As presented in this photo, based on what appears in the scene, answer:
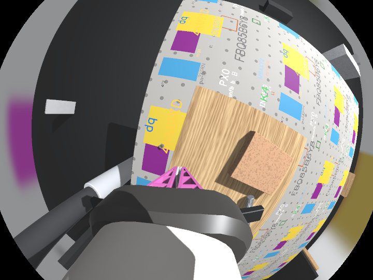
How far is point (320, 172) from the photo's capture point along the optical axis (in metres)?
0.25

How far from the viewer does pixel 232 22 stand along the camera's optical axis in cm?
21.5

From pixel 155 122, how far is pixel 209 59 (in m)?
0.19

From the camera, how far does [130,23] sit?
1000 mm

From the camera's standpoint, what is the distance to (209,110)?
0.842 ft

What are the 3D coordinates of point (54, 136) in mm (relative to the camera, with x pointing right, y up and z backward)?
(-2385, 61, -1340)

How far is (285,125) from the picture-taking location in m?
0.24

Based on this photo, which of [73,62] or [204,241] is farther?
[73,62]

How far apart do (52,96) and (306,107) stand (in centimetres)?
314.7

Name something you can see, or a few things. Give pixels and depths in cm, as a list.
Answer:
- box [260, 164]: 23.5 cm

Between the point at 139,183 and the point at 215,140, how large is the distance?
0.22 meters

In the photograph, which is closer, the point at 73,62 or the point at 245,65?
the point at 245,65

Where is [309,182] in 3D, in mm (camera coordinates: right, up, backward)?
(423, -147, -257)

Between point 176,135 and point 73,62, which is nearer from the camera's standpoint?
point 176,135

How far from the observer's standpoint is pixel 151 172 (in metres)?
0.29

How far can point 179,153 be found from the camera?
275 millimetres

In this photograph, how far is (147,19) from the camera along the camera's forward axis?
984 mm

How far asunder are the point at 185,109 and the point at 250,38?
0.878 feet
